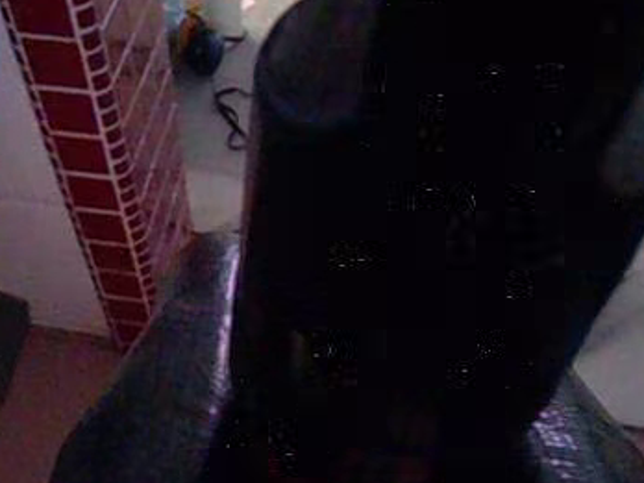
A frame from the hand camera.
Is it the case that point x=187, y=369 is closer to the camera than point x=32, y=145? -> yes
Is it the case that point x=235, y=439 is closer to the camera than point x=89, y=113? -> yes
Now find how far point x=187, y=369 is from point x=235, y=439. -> ~0.3 inches
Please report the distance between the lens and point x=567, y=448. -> ~2.6 inches
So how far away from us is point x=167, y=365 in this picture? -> ~2.6 inches
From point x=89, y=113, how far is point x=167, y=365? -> ~21.9 inches
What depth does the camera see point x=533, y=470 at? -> ~2.5 inches
